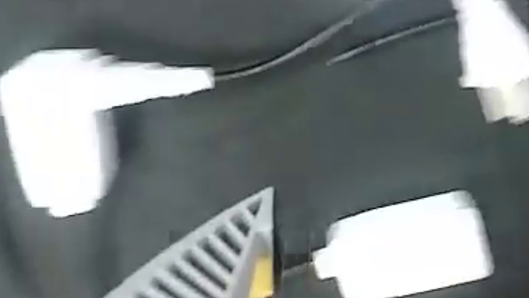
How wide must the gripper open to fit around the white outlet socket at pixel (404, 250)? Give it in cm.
roughly 3.5 centimeters
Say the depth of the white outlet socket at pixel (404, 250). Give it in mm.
roughly 242 millimeters
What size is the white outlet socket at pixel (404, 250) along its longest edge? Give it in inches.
roughly 2.7 inches
